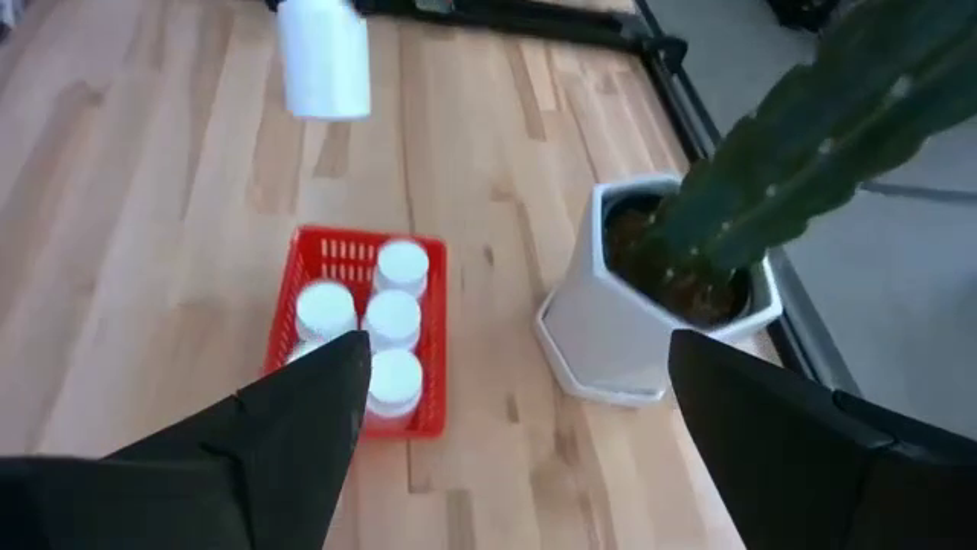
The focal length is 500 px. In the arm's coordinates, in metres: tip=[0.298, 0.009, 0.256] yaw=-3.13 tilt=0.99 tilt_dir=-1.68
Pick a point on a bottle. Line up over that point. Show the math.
Bottle: pixel (324, 38)
Spot straight below the gripper: (428, 533)
Gap right in the picture ~ -0.078 m
Gap up in the picture ~ 0.162 m
Picture right, in the arm's axes = (cos(yaw), sin(yaw)) = (cos(-3.13), sin(-3.13)) = (-1.000, -0.012)
Picture up, in the arm's axes = (-sin(yaw), cos(yaw)) = (0.012, -1.000)
Move = gap right * picture right + gap up * picture up = -0.078 * (-1.000, -0.012) + 0.162 * (0.012, -1.000) = (0.080, -0.161) m
Goal = tip + move = (0.298, 0.009) + (0.080, -0.161) = (0.378, -0.152) m
Length of the move = sqrt(0.080**2 + (-0.161)**2) = 0.180 m
Lined up already (within 0.02 m)? 0.180 >= 0.02, so no
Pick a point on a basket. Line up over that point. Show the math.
Basket: pixel (330, 252)
Spot straight below the gripper: (428, 533)
Gap right in the picture ~ -0.092 m
Gap up in the picture ~ 0.181 m
Picture right, in the arm's axes = (cos(yaw), sin(yaw)) = (cos(-3.13), sin(-3.13)) = (-1.000, -0.012)
Picture up, in the arm's axes = (-sin(yaw), cos(yaw)) = (0.012, -1.000)
Move = gap right * picture right + gap up * picture up = -0.092 * (-1.000, -0.012) + 0.181 * (0.012, -1.000) = (0.094, -0.180) m
Goal = tip + move = (0.298, 0.009) + (0.094, -0.180) = (0.392, -0.171) m
Length of the move = sqrt(0.094**2 + (-0.180)**2) = 0.203 m
Lined up already (within 0.02 m)? 0.203 >= 0.02, so no
